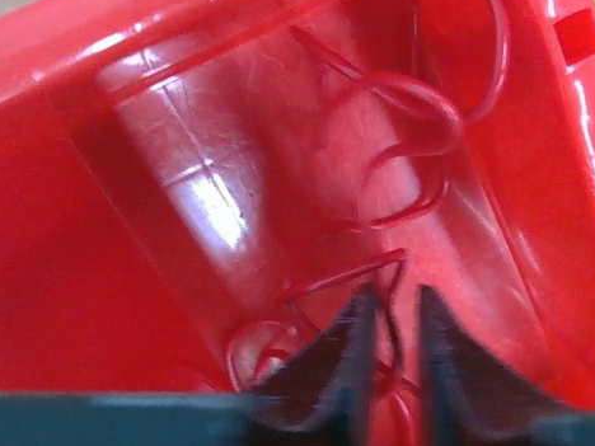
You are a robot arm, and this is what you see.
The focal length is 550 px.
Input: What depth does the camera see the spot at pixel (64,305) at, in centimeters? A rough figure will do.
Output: 13 cm.
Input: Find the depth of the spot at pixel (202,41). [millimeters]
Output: 150 mm.
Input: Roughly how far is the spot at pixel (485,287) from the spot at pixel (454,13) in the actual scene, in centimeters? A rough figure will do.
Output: 9 cm.
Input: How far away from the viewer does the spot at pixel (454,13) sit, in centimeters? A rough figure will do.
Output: 12 cm.
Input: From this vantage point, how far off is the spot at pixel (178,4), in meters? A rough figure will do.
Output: 0.08 m.
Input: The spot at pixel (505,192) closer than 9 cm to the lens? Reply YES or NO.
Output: NO.
